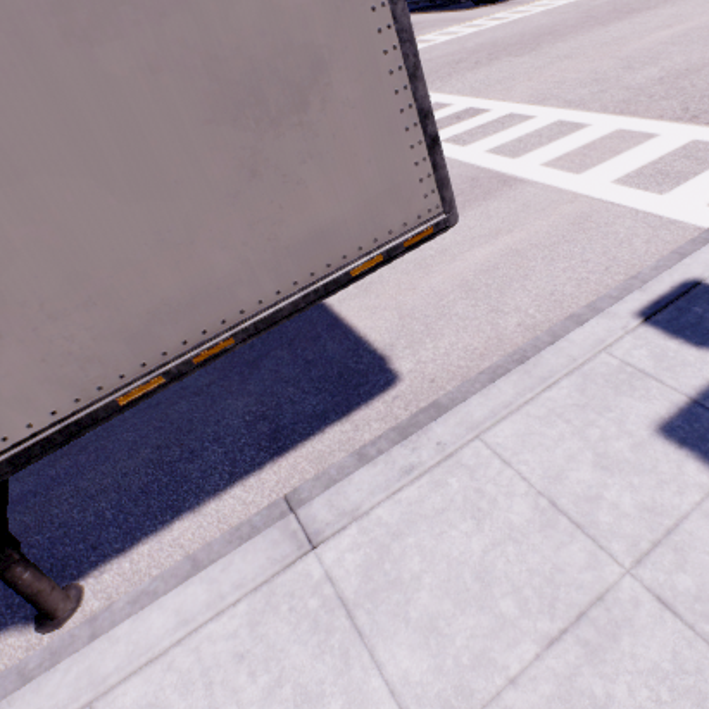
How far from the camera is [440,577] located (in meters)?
3.16

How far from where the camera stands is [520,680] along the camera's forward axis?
2660 mm

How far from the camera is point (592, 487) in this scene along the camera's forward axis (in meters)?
3.26

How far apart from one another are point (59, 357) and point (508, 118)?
981 cm

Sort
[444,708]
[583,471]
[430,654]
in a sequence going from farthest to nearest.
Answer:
[583,471] → [430,654] → [444,708]

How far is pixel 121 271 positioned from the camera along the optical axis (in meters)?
3.06

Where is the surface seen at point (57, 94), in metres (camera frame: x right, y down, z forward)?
(-1.33, -1.20, 2.58)

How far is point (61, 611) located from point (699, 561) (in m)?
3.83

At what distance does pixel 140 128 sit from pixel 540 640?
3.15 m

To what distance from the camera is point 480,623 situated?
2906 mm

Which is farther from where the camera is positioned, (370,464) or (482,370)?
(482,370)

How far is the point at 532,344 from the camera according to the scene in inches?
185

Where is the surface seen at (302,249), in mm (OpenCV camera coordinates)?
(-304, -670, 3440)

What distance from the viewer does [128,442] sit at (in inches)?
211

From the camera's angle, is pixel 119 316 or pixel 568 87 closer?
pixel 119 316

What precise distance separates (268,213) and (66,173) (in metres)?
0.99

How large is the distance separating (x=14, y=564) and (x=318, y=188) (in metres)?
2.85

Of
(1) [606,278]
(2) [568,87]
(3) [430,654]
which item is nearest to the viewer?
(3) [430,654]

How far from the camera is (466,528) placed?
333 centimetres

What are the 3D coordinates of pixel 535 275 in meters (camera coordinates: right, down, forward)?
(1.95, -0.86, 5.65)

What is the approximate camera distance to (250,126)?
9.76 feet

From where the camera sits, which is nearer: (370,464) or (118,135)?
(118,135)

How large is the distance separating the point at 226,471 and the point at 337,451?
0.89 m
